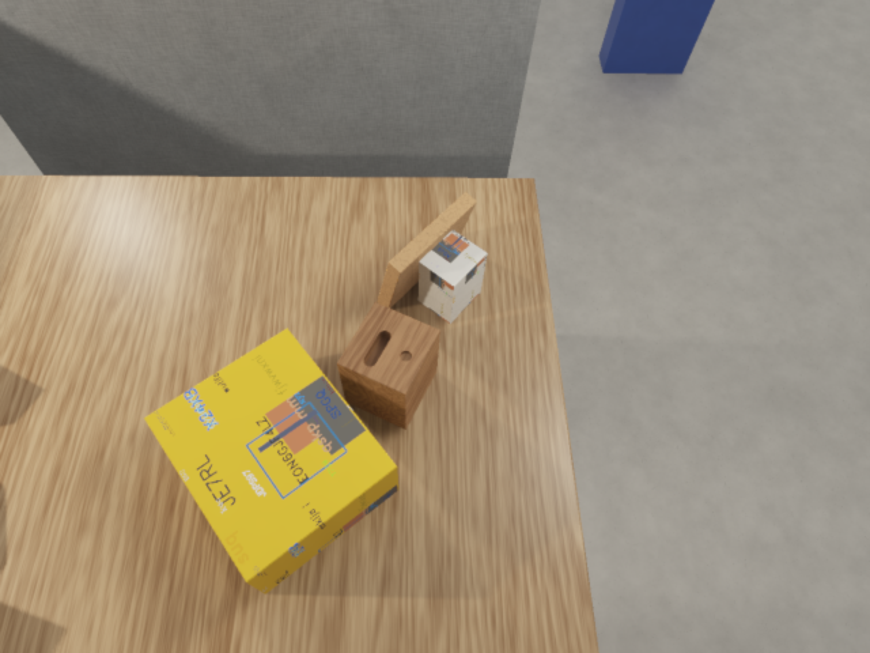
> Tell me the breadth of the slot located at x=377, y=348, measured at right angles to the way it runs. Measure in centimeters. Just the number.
1.1
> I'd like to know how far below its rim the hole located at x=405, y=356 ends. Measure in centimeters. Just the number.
0.4
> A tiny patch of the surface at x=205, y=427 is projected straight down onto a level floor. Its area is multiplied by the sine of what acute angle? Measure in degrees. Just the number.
90
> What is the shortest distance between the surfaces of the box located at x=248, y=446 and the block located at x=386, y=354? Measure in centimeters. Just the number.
1.1
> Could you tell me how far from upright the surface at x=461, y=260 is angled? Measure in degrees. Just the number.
90
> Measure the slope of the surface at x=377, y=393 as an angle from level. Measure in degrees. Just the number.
90
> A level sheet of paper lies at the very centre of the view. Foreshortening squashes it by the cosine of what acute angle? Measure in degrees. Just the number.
30
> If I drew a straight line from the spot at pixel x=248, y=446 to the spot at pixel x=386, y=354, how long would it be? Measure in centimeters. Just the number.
12.6
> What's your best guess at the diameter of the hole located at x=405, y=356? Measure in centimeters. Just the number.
1.0
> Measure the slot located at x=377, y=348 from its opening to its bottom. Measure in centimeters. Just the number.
1.2
